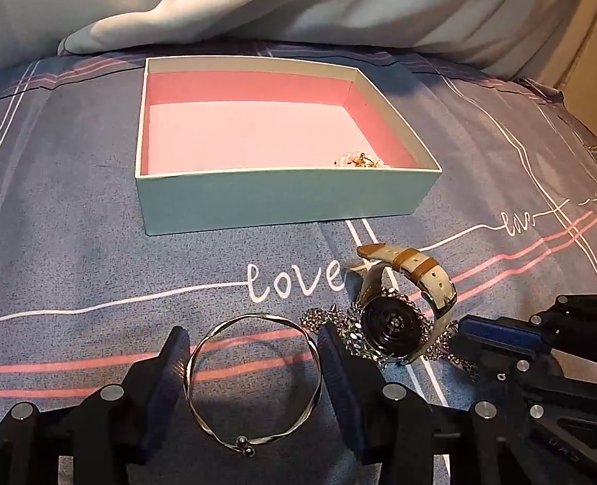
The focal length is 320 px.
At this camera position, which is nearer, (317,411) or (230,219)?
(317,411)

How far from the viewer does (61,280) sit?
0.483ft

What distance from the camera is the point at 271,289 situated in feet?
0.580

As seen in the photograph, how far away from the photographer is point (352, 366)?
9.5 centimetres

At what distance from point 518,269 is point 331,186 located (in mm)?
191

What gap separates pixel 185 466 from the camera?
0.359 feet

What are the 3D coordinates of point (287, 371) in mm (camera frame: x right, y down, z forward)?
(-4, 64, 151)

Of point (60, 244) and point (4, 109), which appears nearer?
point (60, 244)

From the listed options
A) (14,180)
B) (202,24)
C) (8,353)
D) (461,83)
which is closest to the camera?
(8,353)

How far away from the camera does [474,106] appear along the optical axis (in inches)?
16.14

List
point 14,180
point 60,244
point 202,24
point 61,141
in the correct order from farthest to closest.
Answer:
point 202,24 → point 61,141 → point 14,180 → point 60,244

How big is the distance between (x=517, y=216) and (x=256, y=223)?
0.272 meters

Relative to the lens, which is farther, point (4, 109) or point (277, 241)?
point (4, 109)

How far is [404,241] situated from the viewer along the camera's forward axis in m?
0.229

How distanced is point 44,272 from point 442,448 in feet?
0.687

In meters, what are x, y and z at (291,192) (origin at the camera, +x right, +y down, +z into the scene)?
(-0.004, -0.029, 0.186)

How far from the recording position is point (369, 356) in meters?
0.168

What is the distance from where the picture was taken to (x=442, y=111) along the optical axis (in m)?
0.355

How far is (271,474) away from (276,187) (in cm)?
14.8

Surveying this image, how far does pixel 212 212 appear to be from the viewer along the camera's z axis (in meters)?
0.178

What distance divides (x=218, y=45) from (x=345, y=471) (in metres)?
0.442

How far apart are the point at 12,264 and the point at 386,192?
0.832 feet

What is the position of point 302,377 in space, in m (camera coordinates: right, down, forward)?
(0.003, 0.067, 0.151)
